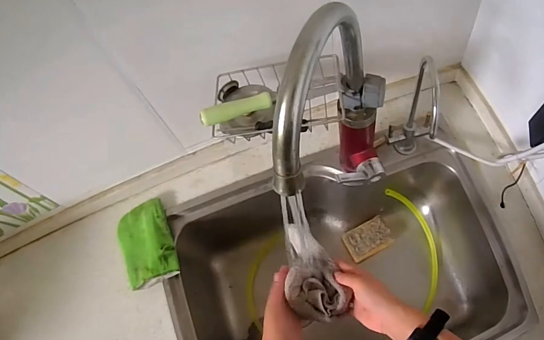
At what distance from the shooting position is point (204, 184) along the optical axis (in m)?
0.71

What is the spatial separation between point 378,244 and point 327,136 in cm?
26.0

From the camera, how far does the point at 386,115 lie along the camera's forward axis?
698 mm

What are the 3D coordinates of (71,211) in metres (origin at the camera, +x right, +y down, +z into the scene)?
(-0.417, 0.076, 0.688)

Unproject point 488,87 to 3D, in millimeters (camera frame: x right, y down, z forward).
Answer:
(406, -170, 605)

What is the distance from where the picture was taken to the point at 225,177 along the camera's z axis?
711 mm

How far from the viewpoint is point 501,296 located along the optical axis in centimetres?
56.2

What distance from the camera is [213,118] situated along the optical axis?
0.47m

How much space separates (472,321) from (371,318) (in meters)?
0.39

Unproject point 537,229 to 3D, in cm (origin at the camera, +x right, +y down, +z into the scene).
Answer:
(48.6, 9.2, 54.2)

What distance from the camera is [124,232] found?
2.180 feet

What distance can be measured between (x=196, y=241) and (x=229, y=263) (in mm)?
104

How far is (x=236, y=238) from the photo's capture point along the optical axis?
805 mm

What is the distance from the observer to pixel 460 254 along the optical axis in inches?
27.00

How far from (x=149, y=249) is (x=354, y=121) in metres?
0.42

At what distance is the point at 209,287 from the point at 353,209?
0.36 metres

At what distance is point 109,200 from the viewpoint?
27.55 inches
